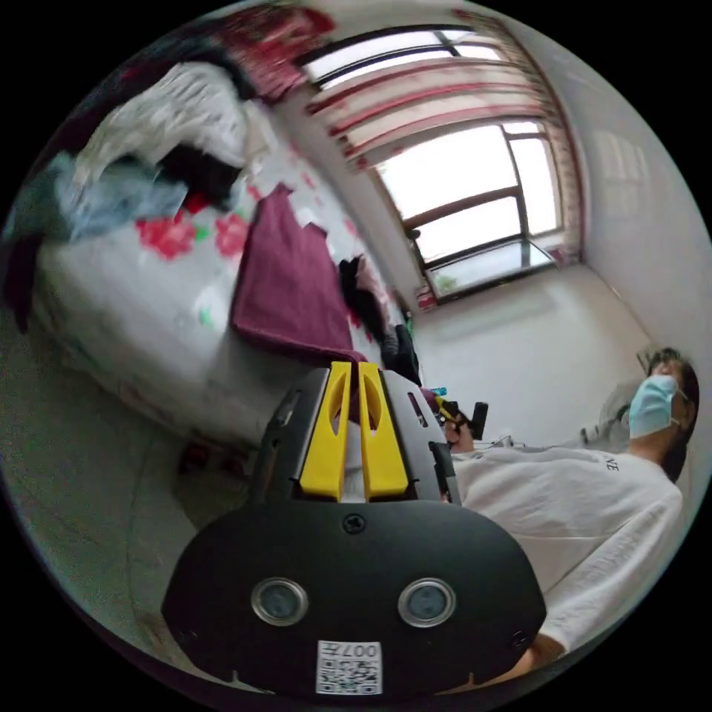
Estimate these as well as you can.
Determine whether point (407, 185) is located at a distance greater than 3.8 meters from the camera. no
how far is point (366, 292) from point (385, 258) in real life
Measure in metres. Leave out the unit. 1.33
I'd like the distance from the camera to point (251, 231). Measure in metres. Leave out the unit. 0.44
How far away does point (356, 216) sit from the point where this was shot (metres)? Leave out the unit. 1.64
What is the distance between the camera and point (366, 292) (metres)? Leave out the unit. 0.89
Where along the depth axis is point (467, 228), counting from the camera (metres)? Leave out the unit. 1.87
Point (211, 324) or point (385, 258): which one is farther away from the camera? point (385, 258)
